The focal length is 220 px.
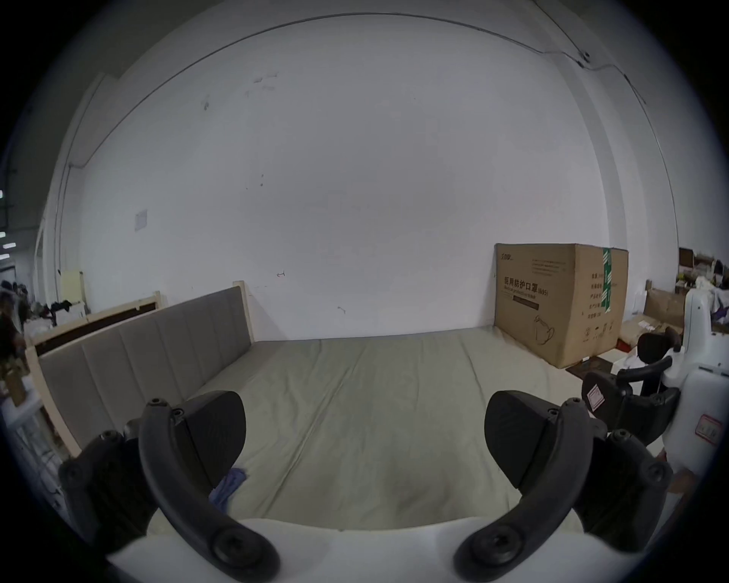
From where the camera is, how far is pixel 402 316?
1185mm

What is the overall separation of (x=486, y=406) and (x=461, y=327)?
0.718 metres

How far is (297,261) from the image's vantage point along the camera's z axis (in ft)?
3.742

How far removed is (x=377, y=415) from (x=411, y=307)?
2.326 ft

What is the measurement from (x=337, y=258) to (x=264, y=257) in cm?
42.3

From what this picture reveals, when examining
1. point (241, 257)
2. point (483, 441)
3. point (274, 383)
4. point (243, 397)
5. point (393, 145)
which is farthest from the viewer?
point (241, 257)

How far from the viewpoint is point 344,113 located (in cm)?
96.4

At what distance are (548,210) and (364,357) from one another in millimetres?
1470

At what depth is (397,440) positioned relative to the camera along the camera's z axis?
1.495 ft

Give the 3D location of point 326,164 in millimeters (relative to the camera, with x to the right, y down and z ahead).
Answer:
(-207, -699, 1033)

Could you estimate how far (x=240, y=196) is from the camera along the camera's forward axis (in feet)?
3.488

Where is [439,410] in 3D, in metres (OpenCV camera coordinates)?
(0.216, 0.345, 0.546)

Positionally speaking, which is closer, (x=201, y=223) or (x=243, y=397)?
(x=243, y=397)

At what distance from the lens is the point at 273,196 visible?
1069mm

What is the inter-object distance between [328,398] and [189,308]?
0.666 meters

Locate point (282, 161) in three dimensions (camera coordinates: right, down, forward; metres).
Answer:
(-0.470, -0.746, 1.028)

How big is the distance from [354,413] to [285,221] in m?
0.996

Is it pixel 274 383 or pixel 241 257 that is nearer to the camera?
pixel 274 383

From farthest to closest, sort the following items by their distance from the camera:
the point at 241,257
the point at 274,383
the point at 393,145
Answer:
1. the point at 241,257
2. the point at 393,145
3. the point at 274,383

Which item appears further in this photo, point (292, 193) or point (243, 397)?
point (292, 193)

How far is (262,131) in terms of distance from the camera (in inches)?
38.72

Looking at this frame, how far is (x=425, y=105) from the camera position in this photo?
93.2 cm

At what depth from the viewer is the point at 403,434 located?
47.5 cm
